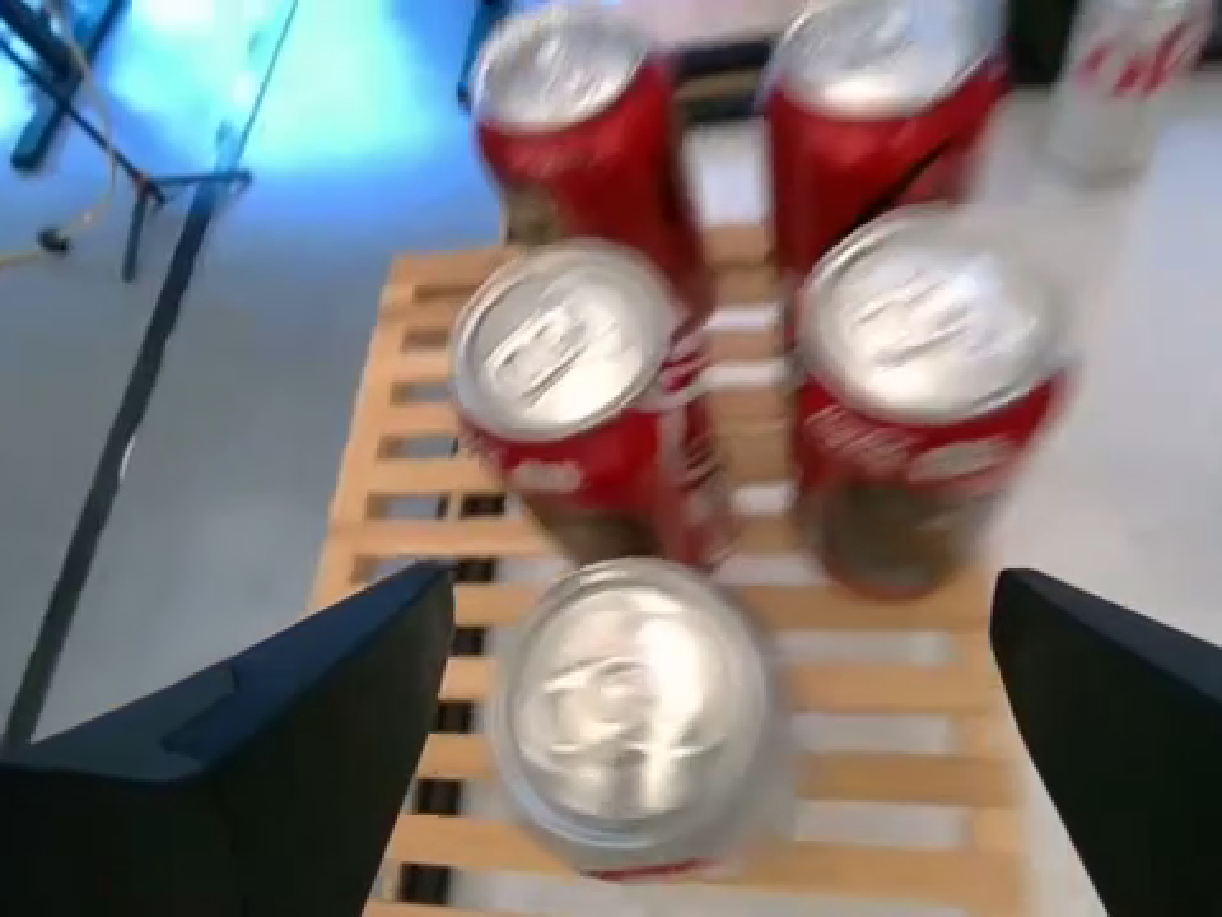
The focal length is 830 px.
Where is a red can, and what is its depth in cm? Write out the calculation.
Position in the image: (574, 75)
Edge pixels: (499, 188), (679, 155)
Apparent size = sqrt((679 - 499)^2 + (188 - 155)^2) = 183 px
Physical size ≈ 5.6 cm
Depth = focal length * physical size / apparent size = 830 * 5.6 / 183 = 25.4 cm
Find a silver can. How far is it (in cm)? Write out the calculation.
Position in the image: (1139, 39)
Edge pixels: (1065, 65), (1170, 95)
Apparent size = sqrt((1170 - 1065)^2 + (95 - 65)^2) = 109 px
Physical size ≈ 5.9 cm
Depth = focal length * physical size / apparent size = 830 * 5.9 / 109 = 44.9 cm
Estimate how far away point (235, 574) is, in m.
1.566
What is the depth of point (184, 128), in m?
2.204
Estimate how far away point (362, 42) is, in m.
2.220
